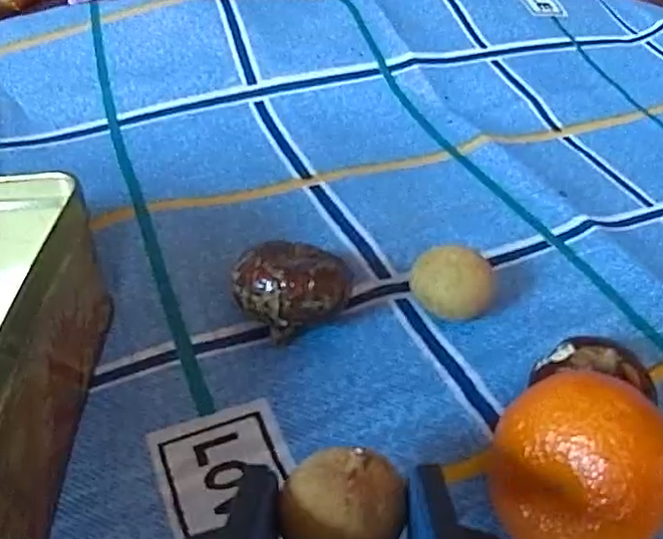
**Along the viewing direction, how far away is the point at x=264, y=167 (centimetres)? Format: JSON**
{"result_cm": 28.4}

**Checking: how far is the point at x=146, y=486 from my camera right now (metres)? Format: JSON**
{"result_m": 0.155}

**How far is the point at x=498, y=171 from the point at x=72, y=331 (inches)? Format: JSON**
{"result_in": 8.1}

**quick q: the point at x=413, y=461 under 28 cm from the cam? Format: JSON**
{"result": true}

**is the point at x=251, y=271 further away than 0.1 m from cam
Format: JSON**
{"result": true}

